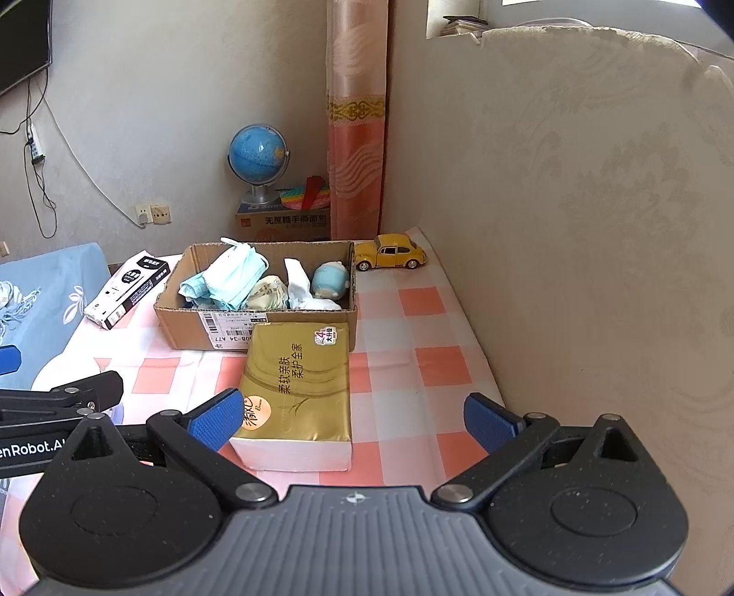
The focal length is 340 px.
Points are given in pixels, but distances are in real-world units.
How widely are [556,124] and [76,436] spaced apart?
34.6cm

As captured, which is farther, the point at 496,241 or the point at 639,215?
the point at 496,241

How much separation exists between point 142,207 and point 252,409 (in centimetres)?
138.0

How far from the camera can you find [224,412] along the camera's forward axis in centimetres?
10.7

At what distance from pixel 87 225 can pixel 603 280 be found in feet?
5.89

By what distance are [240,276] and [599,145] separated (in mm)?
369

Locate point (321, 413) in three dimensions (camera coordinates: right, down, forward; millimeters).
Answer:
(-28, 77, 259)

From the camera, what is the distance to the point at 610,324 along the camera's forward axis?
0.19 m

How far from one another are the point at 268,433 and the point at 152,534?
0.697 feet

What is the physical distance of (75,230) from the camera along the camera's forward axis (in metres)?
1.19

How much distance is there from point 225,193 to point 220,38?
63.9 centimetres

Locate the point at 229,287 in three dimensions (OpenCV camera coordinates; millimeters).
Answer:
(-139, -30, 354)

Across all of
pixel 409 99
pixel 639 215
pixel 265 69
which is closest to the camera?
pixel 639 215

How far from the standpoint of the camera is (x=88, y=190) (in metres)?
1.09

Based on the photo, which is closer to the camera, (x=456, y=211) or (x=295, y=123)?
(x=456, y=211)

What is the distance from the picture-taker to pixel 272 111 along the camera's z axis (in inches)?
42.09

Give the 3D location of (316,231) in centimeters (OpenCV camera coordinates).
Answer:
(-14.1, -28.9, 115.7)

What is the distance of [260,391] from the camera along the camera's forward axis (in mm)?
272

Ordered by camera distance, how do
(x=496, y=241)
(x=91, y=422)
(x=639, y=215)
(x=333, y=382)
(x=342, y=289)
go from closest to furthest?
(x=91, y=422), (x=639, y=215), (x=333, y=382), (x=496, y=241), (x=342, y=289)

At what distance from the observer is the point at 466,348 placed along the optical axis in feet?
1.29

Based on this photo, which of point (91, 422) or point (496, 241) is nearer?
point (91, 422)

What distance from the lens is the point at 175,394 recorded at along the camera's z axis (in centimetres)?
33.2

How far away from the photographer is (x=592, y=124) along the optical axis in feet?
0.59
